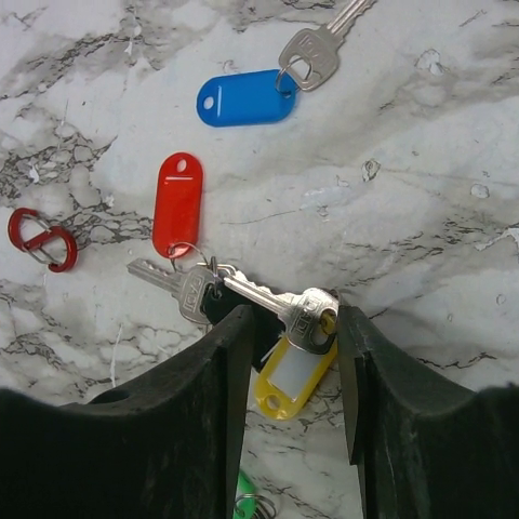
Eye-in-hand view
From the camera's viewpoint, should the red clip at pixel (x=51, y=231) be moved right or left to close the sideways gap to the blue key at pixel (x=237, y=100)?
Right
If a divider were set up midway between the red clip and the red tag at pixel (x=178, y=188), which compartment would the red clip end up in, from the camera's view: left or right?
Left
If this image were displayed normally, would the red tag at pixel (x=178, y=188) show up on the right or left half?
Left
